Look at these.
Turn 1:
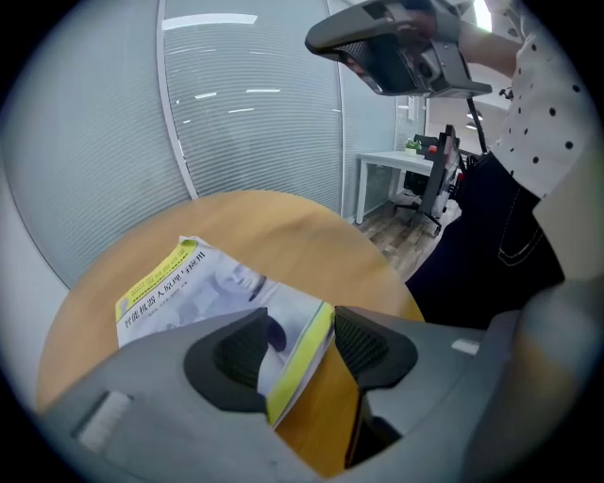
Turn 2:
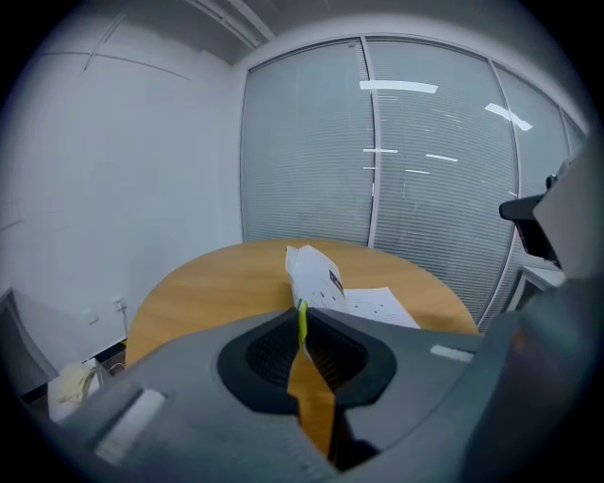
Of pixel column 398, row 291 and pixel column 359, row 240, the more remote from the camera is pixel column 359, row 240.
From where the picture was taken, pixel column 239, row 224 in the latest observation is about 132.1 cm away.
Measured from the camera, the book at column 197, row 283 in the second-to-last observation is 14.6 cm away.
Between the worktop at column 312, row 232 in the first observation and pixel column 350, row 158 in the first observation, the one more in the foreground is the worktop at column 312, row 232 in the first observation.
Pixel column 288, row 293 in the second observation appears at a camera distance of 36.0 cm.
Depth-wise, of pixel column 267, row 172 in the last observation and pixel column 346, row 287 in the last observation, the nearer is pixel column 346, row 287 in the last observation.
